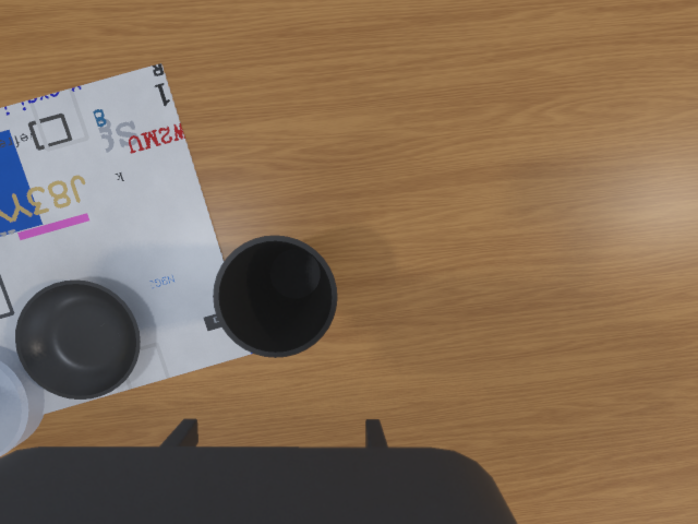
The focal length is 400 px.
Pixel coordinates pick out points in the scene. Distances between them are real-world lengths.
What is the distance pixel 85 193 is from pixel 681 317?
0.501 meters

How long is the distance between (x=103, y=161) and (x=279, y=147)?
0.137 metres

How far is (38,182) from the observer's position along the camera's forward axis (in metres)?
0.311

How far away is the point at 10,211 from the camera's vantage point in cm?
31.2

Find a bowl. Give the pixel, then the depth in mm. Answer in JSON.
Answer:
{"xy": [77, 340], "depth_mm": 319}

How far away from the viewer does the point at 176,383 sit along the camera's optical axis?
0.331 metres

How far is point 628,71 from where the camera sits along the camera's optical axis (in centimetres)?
32.4

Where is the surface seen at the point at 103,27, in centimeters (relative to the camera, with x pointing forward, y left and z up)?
(30.6, 18.8, 17.8)

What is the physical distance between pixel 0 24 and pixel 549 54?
1.390ft

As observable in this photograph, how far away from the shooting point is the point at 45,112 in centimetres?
30.7

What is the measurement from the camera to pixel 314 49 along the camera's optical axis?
31.3 centimetres

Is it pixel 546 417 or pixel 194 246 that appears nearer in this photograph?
pixel 194 246

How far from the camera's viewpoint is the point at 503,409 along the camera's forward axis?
0.344 metres

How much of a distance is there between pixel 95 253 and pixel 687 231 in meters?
0.486

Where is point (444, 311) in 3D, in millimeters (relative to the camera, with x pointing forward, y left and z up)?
(334, -80, -41)

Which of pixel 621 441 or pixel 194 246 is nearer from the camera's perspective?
pixel 194 246

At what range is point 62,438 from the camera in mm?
331

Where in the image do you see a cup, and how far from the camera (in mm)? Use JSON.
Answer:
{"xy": [275, 296], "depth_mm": 310}
